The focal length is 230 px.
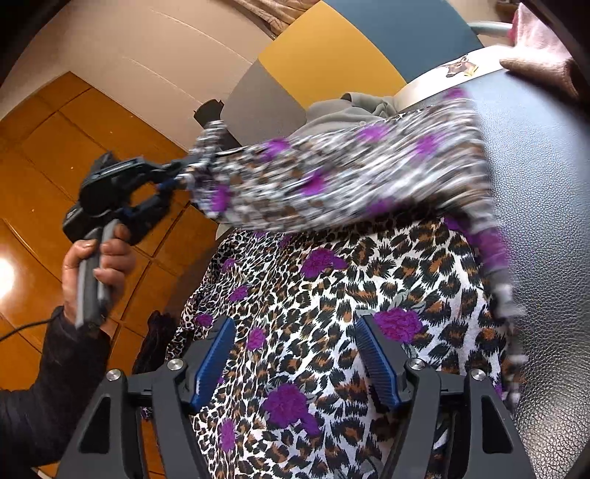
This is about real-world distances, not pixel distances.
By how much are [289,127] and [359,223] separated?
2.597ft

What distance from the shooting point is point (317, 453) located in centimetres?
8.8

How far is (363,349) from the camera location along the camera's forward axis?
98 millimetres

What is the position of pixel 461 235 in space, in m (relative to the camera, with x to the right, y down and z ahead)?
(0.096, -0.013, 0.105)

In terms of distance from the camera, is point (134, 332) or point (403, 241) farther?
point (134, 332)

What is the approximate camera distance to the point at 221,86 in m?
0.918

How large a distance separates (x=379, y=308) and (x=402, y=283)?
0.020 metres

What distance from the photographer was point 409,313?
108 mm

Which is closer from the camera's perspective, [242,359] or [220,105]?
[242,359]

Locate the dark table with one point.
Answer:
(546, 192)

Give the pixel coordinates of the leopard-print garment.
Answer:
(332, 302)

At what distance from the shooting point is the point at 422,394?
55 mm

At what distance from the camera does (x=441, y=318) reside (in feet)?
0.298

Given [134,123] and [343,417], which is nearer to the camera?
[343,417]

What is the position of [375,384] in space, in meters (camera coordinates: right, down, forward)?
(0.034, 0.052, 0.079)

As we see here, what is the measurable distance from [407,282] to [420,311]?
2.2cm

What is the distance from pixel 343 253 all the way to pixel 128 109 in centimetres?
180.9

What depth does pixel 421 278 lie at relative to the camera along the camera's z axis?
0.371ft

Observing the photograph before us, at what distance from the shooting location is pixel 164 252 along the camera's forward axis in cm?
110.8
